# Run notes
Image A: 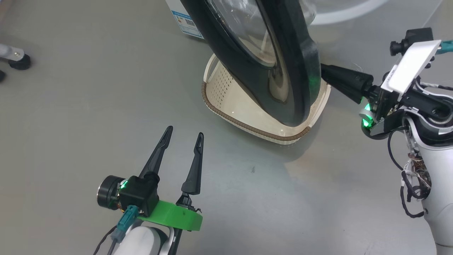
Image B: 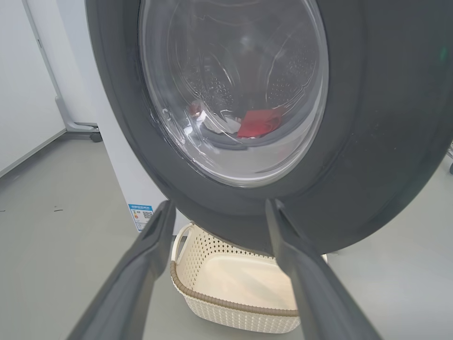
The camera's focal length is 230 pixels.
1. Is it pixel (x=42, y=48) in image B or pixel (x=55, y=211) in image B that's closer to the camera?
pixel (x=55, y=211) in image B
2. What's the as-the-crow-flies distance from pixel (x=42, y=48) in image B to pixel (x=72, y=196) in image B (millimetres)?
616 mm
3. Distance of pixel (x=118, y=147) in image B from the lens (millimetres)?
472 mm
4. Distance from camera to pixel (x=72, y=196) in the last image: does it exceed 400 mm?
yes
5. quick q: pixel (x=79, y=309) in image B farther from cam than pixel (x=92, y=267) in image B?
no
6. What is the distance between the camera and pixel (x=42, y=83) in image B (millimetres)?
875 mm
